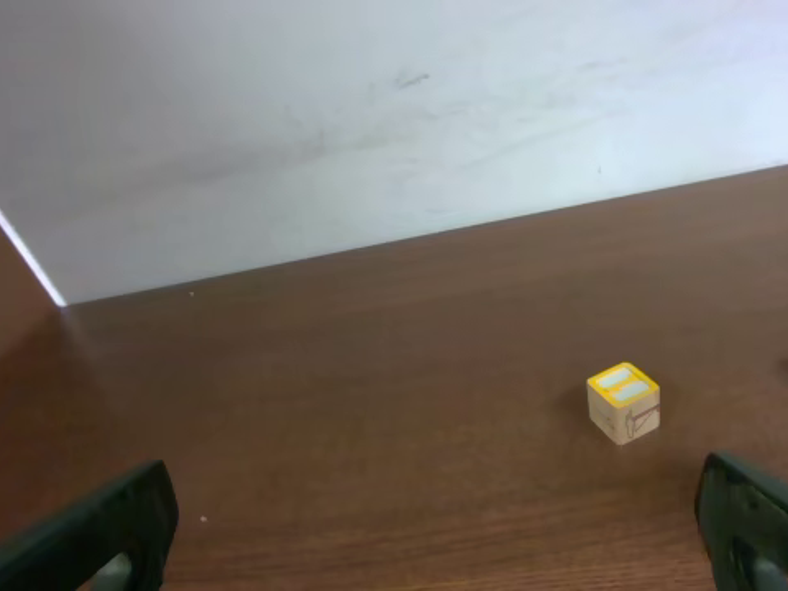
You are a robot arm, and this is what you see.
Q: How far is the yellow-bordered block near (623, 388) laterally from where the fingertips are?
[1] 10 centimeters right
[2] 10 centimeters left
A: 1
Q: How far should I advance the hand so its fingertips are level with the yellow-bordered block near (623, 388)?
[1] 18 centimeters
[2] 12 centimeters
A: 1
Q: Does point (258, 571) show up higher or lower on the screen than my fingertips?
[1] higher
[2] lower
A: 2
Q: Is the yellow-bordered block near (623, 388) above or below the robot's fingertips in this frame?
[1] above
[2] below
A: 1
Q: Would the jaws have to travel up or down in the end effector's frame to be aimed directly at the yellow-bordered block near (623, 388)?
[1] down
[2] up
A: 1
